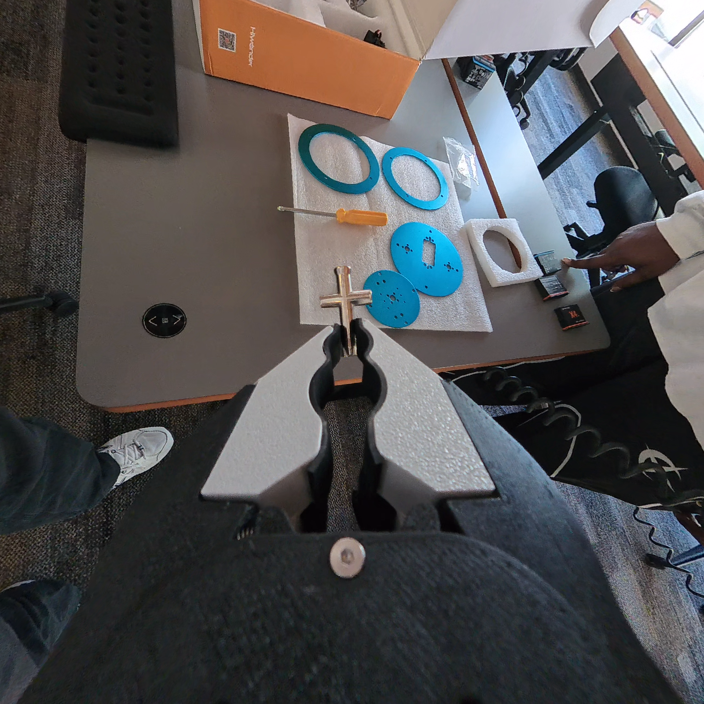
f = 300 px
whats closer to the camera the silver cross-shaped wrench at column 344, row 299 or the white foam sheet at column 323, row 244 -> silver cross-shaped wrench
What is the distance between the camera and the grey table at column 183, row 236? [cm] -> 30.7
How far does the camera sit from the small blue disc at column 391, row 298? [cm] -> 37.5
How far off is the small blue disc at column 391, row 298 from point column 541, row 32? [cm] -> 45.4
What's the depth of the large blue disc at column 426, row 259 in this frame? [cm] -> 42.2
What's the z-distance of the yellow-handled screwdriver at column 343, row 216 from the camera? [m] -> 0.370
